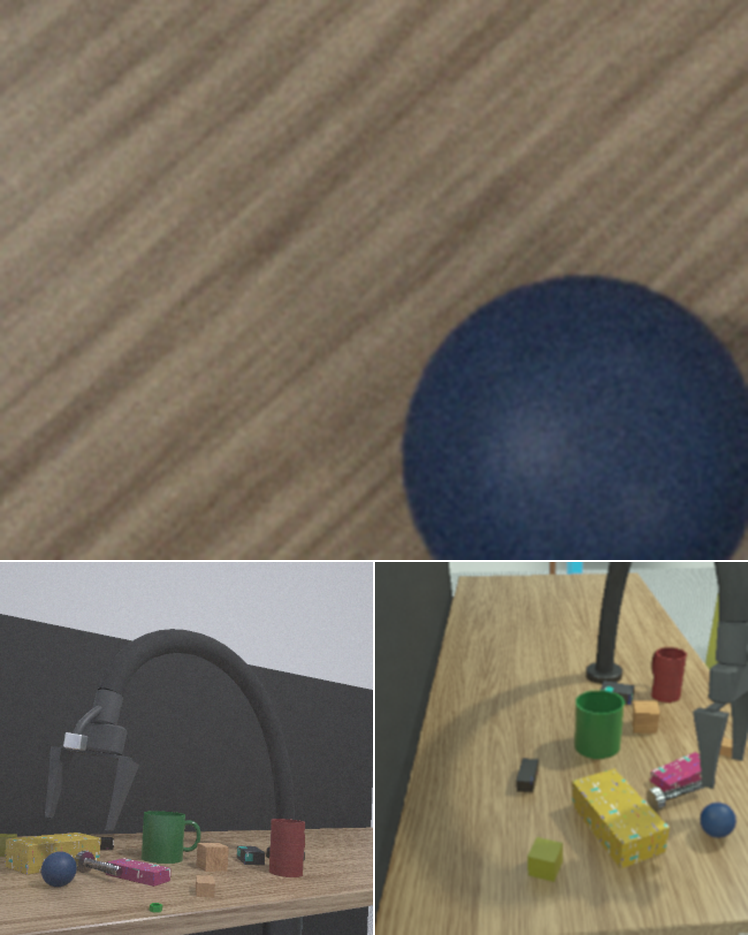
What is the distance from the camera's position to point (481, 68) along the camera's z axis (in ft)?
0.712

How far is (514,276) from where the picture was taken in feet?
0.708

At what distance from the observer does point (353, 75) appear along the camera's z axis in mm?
218

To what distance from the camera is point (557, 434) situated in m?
0.161
